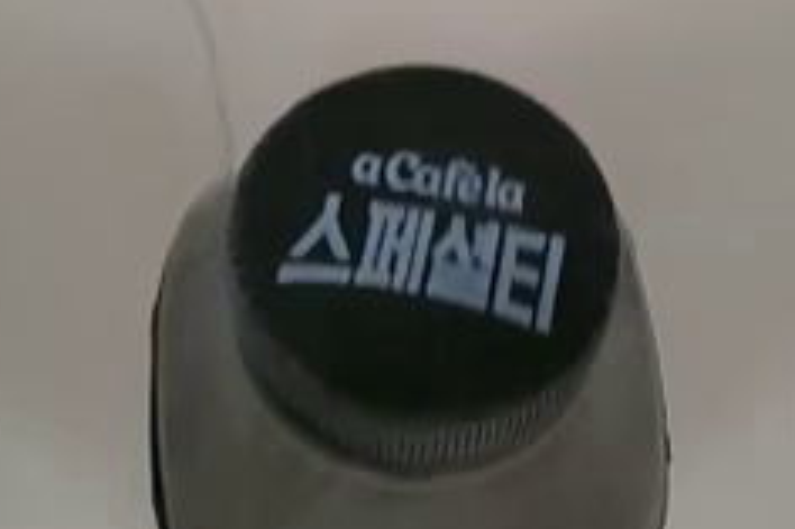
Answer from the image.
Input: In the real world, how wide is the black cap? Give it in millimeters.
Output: 37 mm
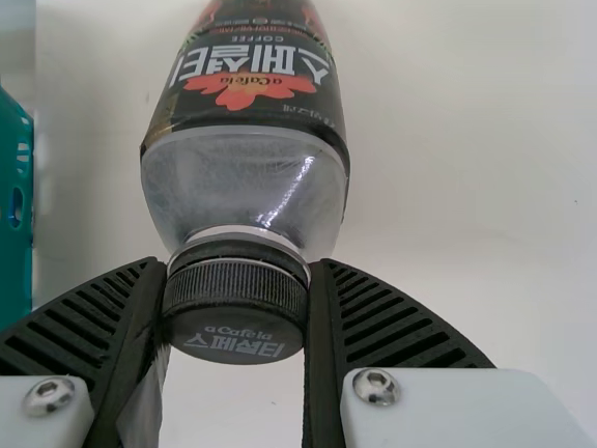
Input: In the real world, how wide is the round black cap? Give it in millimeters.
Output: 36 mm
